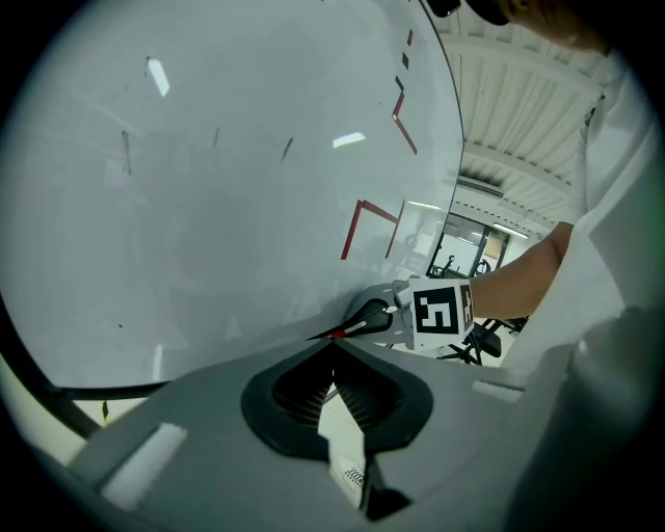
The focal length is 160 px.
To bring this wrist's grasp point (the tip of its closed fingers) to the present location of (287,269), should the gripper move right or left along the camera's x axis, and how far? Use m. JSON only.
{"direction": "left", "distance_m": 0.053}

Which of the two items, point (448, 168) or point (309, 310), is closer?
point (309, 310)

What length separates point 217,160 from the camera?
0.076 m

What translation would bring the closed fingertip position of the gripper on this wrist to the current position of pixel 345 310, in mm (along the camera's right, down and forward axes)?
(15, 29, 166)

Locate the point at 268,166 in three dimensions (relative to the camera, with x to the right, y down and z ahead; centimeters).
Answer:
(-4.8, -7.4, 10.2)

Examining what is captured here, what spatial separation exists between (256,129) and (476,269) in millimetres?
4173

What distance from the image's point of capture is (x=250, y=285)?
0.131m

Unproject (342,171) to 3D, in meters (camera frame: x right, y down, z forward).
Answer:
(0.010, -0.099, 0.152)

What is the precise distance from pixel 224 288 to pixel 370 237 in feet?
0.672

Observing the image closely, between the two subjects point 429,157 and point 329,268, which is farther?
point 429,157

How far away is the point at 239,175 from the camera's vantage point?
91mm

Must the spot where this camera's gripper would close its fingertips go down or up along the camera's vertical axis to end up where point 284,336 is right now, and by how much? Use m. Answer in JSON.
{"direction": "down", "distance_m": 0.039}

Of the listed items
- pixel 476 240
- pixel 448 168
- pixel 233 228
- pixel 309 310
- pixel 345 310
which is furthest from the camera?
pixel 476 240

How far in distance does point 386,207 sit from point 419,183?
0.152m

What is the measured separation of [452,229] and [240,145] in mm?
4355

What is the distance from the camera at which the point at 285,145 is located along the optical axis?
4.05 inches

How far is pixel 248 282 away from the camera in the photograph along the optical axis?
0.128 metres

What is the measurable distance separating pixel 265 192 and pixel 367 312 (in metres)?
0.239

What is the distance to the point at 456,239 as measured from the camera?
122.49 inches

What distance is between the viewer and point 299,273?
168 millimetres

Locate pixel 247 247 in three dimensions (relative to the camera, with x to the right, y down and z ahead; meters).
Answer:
(-0.068, -0.013, 0.117)

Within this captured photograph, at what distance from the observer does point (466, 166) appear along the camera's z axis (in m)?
2.026

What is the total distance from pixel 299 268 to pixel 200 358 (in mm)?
140

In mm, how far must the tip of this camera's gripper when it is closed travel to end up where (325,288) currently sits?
104

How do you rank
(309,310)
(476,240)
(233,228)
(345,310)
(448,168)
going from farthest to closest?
(476,240) > (448,168) > (345,310) > (309,310) > (233,228)

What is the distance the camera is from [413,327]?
19.3 cm

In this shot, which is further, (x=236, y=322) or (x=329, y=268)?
(x=329, y=268)
